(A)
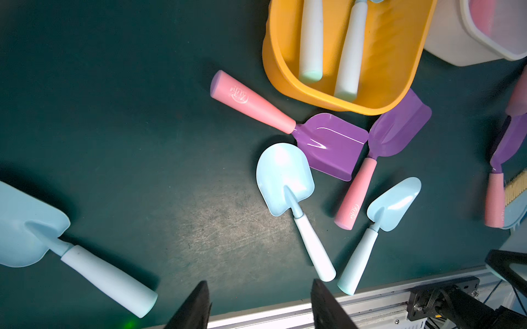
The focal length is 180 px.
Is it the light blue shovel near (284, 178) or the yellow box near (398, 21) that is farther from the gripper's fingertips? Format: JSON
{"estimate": "yellow box"}
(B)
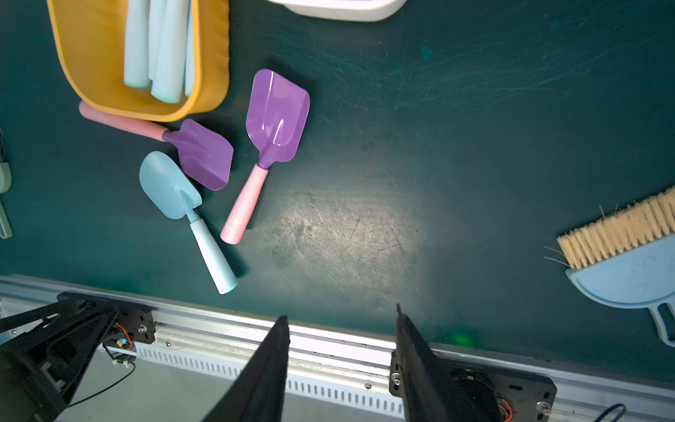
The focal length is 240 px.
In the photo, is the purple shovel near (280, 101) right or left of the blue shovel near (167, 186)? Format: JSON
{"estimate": "right"}
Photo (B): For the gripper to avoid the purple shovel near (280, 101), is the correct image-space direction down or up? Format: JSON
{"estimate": "down"}
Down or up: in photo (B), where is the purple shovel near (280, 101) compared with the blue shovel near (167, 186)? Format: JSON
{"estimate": "up"}
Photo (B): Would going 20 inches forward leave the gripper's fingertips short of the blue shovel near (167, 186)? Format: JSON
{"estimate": false}
